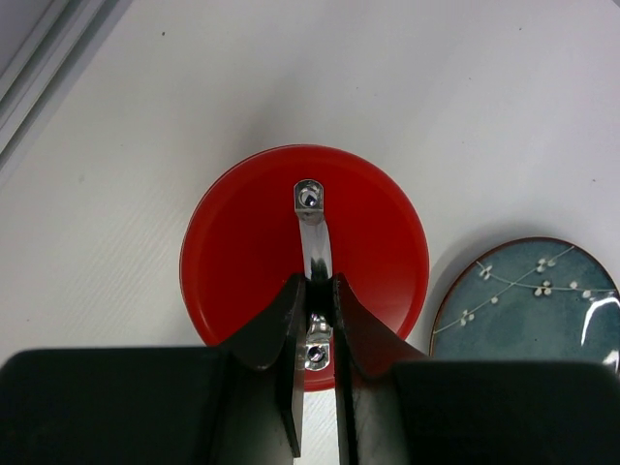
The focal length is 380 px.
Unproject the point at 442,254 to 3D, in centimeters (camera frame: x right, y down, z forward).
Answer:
(12.2, 2.0, 36.2)

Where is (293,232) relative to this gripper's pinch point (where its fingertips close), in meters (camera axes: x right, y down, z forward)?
(-0.010, -0.019, 0.010)

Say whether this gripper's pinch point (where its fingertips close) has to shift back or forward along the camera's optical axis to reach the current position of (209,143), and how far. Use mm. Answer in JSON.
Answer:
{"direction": "forward", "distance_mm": 169}

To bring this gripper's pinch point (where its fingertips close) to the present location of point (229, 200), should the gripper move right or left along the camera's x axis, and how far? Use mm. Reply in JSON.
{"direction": "left", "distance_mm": 37}

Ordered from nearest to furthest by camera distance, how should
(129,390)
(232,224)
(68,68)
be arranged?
(129,390) < (232,224) < (68,68)

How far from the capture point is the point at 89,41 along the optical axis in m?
0.299

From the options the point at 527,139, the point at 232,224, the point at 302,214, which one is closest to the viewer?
the point at 302,214

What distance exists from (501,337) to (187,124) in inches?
13.93

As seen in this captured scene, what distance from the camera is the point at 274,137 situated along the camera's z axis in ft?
1.072

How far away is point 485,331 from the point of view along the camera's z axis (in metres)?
0.368

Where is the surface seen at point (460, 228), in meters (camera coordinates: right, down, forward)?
(0.140, -0.005, 0.362)

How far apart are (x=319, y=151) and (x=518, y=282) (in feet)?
0.979

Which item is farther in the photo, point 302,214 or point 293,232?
point 293,232

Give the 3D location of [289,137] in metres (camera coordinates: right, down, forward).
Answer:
(-0.022, -0.083, 0.329)

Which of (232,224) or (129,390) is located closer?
(129,390)

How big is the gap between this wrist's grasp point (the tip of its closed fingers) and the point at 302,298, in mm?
27

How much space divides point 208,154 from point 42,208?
0.139m

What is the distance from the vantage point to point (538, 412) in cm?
3.1

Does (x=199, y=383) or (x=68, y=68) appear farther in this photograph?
(x=68, y=68)

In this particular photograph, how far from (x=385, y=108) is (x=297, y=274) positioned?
24.5 centimetres

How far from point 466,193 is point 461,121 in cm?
6.7

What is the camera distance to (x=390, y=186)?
164 millimetres

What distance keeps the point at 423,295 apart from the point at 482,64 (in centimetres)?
28.1

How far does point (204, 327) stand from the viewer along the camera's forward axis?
0.544 ft

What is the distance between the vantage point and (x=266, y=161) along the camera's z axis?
0.158m

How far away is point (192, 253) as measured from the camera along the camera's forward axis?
0.162 m

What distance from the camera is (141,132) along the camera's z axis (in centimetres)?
30.9
